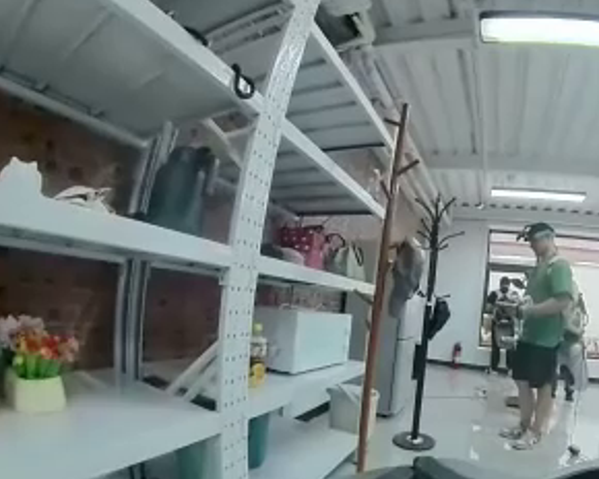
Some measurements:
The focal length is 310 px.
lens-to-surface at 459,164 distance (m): 3.48
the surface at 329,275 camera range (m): 1.25
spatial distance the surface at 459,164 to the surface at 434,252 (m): 2.06
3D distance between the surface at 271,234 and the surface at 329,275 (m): 0.78
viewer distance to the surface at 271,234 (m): 1.95
